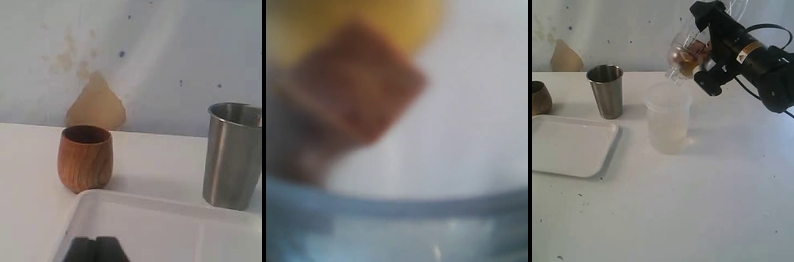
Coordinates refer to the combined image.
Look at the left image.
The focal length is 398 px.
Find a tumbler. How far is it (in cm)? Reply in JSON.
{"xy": [239, 155], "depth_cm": 45.2}
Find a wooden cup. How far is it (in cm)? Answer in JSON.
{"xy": [86, 158], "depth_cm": 48.9}
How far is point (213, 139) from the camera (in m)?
0.47
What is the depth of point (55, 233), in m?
0.45
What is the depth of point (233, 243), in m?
0.44
